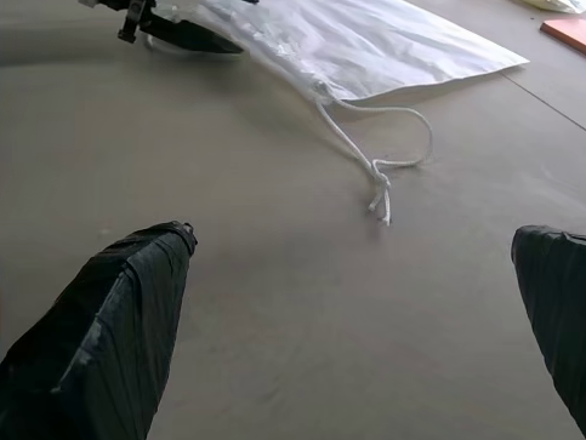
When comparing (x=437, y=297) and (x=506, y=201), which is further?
(x=506, y=201)

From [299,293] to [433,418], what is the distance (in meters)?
0.070

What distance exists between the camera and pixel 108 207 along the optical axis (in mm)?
228

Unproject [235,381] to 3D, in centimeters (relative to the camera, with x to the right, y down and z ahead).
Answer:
(-2.0, 5.7, 17.3)

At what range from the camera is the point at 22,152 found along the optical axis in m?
0.250

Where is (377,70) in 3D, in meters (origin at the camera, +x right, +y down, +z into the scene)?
(0.064, -0.113, 0.352)

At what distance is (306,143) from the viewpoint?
0.926 feet

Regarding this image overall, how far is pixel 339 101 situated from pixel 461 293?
157 mm

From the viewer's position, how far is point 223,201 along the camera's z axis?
0.784 feet

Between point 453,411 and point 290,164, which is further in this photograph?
point 290,164

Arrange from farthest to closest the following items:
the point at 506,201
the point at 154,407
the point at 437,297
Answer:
1. the point at 506,201
2. the point at 437,297
3. the point at 154,407

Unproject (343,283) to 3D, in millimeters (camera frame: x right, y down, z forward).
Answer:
(23, 27, 210)

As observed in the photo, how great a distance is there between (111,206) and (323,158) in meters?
0.117

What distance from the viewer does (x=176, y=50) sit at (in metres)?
0.348

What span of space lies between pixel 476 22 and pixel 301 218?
368mm

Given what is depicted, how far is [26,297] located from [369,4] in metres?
0.422

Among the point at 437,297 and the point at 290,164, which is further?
the point at 290,164

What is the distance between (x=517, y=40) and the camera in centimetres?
45.5

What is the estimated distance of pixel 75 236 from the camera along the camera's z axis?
214mm

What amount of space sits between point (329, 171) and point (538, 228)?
17.5 cm

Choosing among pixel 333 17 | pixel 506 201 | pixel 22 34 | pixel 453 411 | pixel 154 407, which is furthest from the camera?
pixel 333 17

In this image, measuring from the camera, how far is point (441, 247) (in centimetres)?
23.2

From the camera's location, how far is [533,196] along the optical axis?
26.8cm
